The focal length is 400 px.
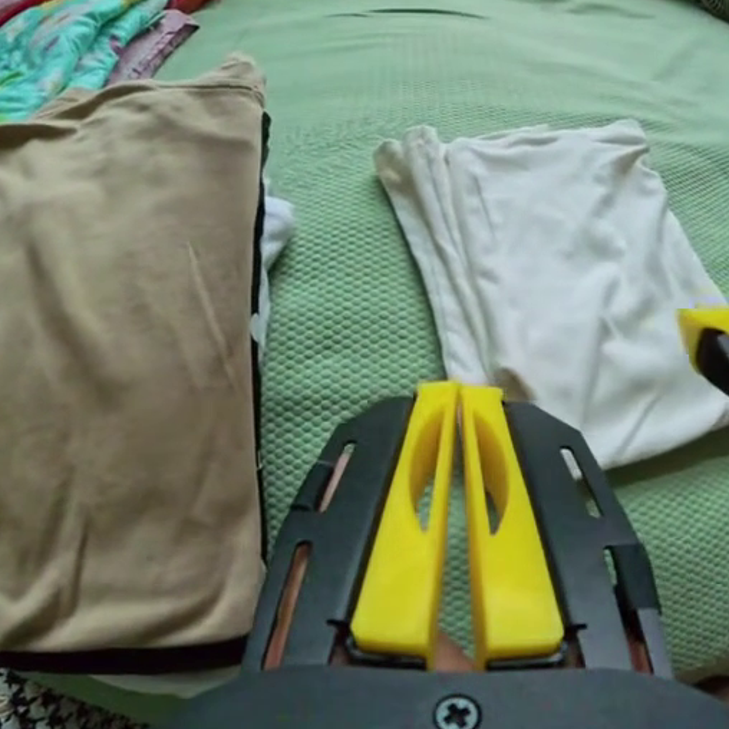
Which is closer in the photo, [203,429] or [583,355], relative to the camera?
[203,429]

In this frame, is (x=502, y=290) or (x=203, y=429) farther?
(x=502, y=290)

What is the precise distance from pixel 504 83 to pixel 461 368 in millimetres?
388

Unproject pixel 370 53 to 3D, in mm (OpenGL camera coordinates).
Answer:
(-16, 420, -467)

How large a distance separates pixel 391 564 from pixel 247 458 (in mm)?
171

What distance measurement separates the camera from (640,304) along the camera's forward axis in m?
0.269

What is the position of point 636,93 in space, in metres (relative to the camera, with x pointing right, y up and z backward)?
(0.340, 0.391, -0.402)

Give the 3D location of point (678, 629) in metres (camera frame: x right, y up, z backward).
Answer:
(0.209, -0.184, -0.180)

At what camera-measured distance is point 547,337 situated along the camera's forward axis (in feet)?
0.885

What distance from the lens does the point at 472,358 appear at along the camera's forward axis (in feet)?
0.870

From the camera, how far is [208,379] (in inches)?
8.28

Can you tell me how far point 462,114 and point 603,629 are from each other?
46.1 cm

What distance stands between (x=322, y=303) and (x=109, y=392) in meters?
0.156

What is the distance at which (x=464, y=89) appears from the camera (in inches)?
15.90

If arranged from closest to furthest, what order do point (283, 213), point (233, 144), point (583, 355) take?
point (233, 144)
point (583, 355)
point (283, 213)

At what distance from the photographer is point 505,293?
0.281m

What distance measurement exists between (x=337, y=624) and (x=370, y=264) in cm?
27.1

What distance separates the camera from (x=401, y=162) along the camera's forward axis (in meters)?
0.311

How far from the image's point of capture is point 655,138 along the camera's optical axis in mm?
354

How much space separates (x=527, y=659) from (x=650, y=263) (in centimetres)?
32.7

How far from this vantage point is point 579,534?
6.8cm

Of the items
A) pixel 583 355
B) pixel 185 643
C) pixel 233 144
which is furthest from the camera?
pixel 583 355

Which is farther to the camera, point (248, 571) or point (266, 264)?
point (266, 264)
